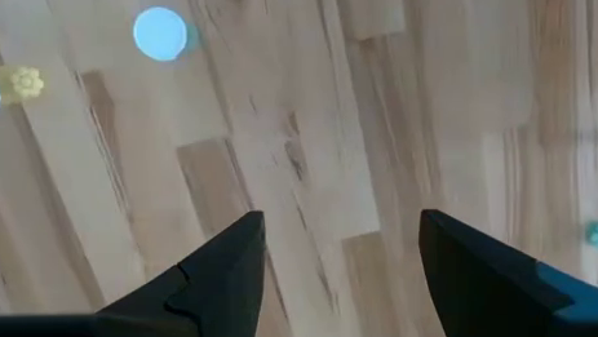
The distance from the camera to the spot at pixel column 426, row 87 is 30 cm.
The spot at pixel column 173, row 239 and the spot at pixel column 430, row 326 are 23 cm apart.
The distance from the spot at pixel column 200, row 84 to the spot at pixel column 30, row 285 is 20 cm.
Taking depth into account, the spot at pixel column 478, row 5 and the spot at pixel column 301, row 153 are 16 cm apart.
